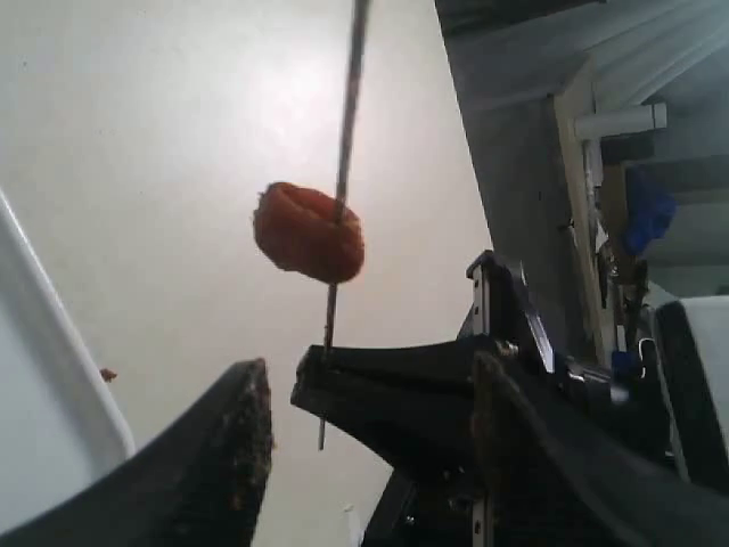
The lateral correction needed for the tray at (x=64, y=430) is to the left.
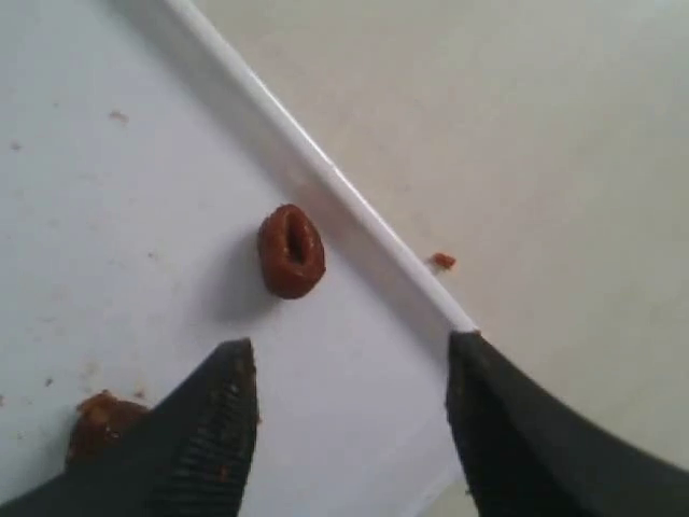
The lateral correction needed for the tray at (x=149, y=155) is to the left.
